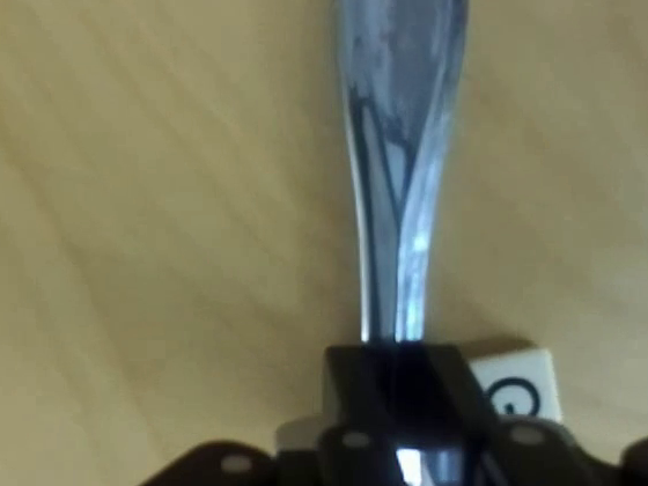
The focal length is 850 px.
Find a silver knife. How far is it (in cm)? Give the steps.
Position in the image: (403, 29)
Edge pixels: (345, 125), (451, 125)
Size in the image = 451 - 345 = 106 px
Actual size: about 1.9 cm
Distance = focal length * actual size / size in the image = 850 * 1.9 / 106 = 15.2 cm
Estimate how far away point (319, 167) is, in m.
0.169
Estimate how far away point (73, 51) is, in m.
0.170
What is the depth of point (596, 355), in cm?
17.0
